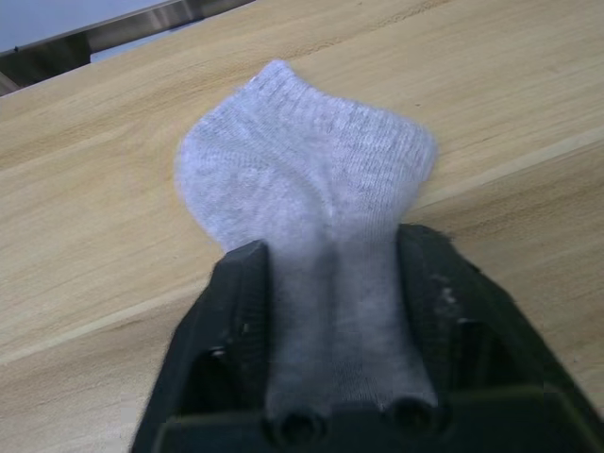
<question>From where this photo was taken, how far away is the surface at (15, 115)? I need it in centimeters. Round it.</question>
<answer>15 cm.</answer>
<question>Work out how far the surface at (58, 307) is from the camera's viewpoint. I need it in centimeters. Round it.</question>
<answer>12 cm.</answer>
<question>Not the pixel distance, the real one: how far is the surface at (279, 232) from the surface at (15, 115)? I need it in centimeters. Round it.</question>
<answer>14 cm.</answer>
